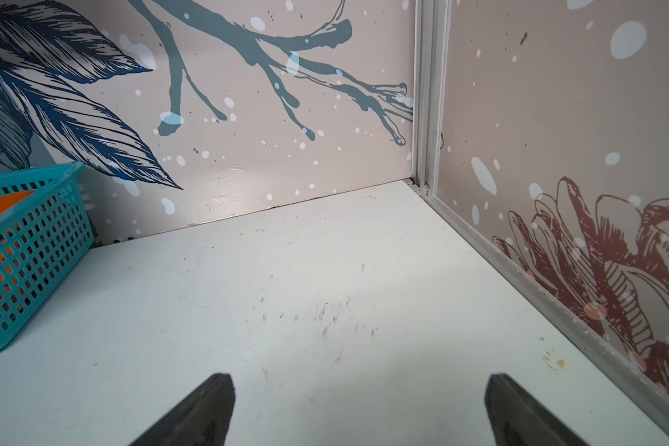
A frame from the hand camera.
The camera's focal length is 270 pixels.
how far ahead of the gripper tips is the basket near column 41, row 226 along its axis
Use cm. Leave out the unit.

21.7

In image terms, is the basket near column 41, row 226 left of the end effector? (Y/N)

Y

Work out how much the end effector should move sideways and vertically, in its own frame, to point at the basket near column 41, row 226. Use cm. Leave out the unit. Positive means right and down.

[-37.2, 4.3]

